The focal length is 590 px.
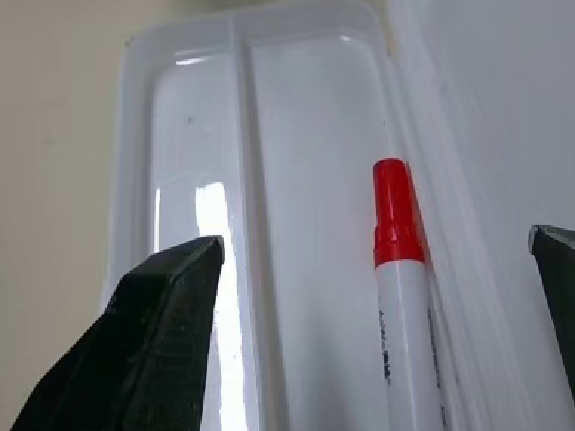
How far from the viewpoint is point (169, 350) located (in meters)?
0.076

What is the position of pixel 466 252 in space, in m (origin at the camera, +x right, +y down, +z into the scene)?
(0.049, 0.010, 0.156)

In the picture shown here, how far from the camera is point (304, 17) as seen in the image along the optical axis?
8.42 inches

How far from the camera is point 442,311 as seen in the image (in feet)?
0.508

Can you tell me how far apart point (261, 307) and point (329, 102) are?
7.3 centimetres

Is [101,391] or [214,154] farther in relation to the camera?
[214,154]

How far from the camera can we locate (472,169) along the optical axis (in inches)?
6.12

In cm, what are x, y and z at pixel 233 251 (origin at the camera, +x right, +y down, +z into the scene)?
(-1.6, 1.0, 17.7)

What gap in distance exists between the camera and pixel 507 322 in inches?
5.54

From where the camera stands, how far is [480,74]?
151 millimetres

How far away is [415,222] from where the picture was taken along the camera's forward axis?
161mm

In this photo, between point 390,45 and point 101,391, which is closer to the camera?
point 101,391

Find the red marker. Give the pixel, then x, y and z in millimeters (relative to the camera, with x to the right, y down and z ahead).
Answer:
(408, 325), at (31, 28, 150)

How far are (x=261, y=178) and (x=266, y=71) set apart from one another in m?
0.044

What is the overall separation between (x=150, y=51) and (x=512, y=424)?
17.2 cm

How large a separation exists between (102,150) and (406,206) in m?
0.107

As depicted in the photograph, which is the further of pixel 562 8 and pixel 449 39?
pixel 449 39

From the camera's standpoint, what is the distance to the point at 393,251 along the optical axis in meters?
0.155
